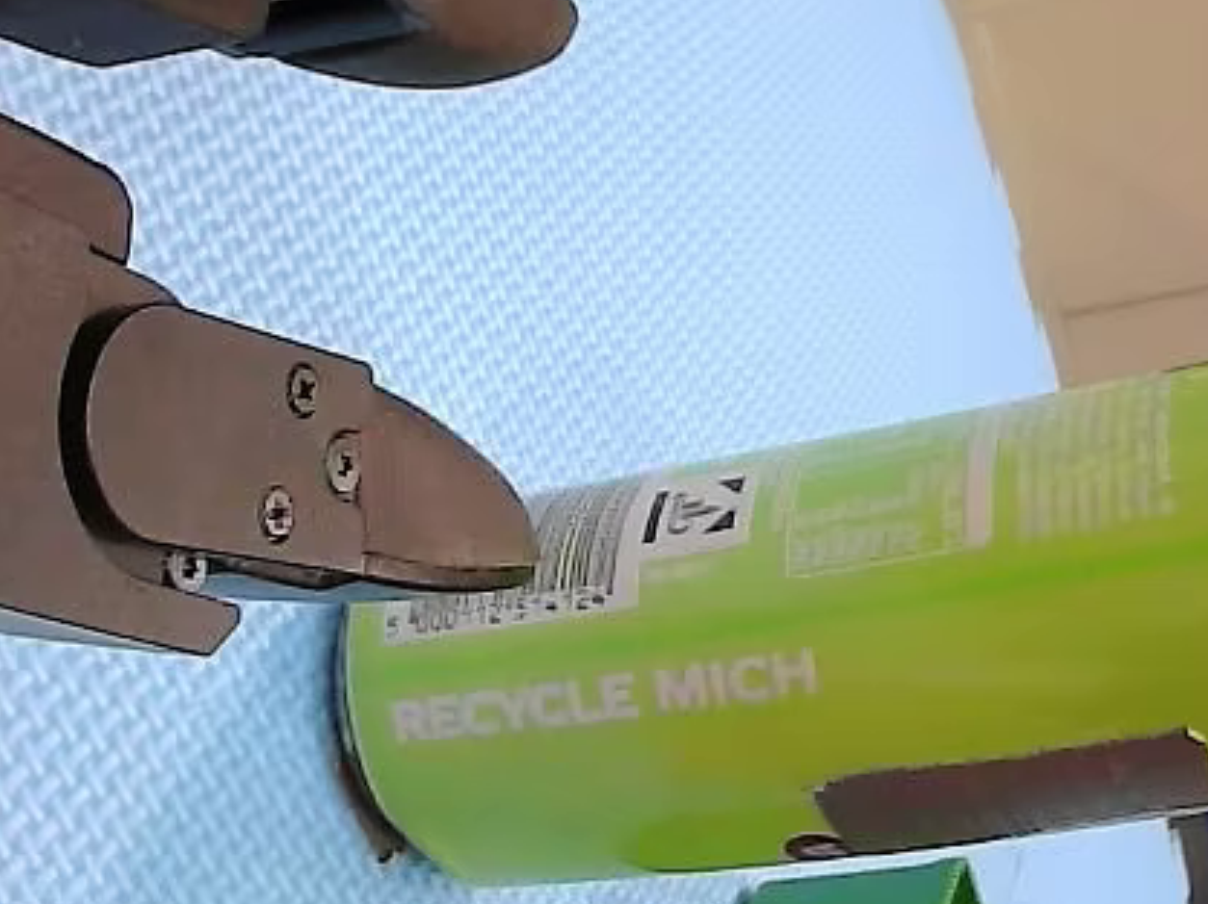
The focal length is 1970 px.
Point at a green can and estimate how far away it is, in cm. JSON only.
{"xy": [1131, 599], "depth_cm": 21.9}
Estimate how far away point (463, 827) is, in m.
0.255
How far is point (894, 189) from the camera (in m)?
0.557
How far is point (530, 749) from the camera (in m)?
0.246
